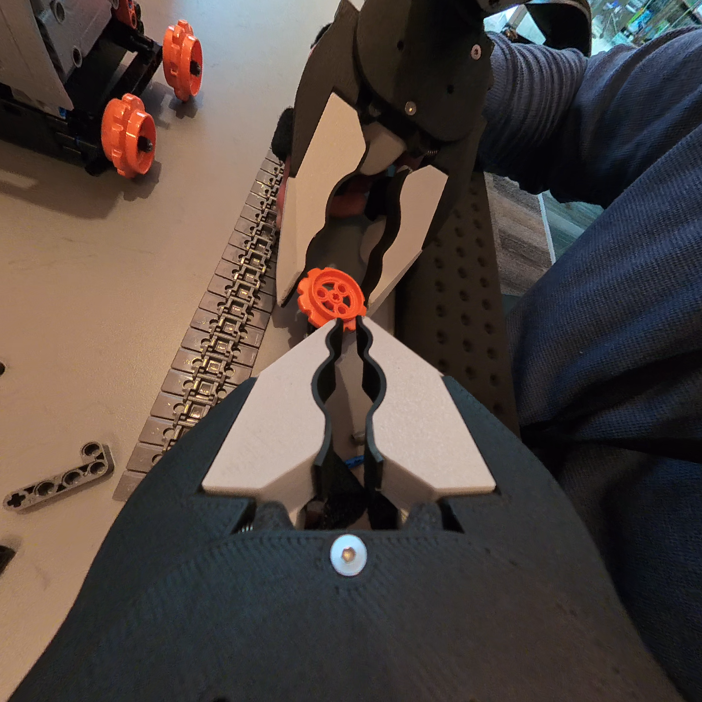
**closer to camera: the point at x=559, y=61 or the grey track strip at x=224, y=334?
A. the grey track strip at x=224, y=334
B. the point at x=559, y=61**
A.

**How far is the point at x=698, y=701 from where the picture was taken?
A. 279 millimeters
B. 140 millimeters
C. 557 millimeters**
B.

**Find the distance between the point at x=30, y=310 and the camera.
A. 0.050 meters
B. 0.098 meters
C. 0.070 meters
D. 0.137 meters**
D.

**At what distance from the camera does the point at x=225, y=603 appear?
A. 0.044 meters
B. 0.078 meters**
A.

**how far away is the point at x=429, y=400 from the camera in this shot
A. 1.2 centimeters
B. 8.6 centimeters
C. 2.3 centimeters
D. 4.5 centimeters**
B.

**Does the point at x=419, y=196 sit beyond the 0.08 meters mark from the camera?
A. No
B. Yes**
B.

